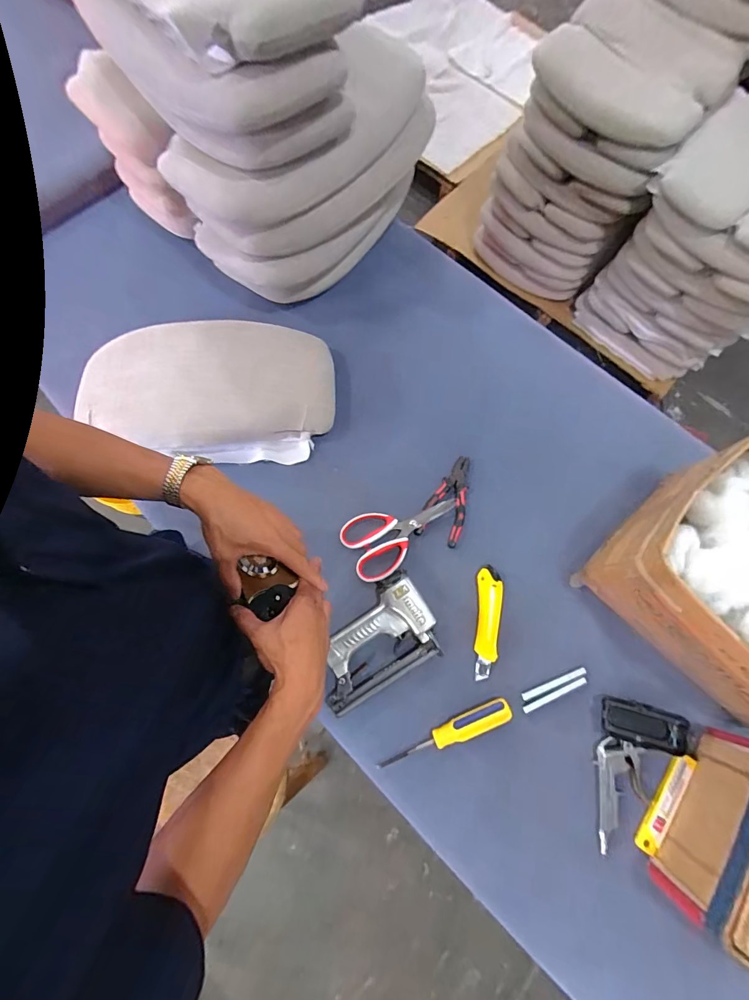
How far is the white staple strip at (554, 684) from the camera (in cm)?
58.2
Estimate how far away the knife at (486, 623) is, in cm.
60.1
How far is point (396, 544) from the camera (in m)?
0.639
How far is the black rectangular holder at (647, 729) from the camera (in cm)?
55.1
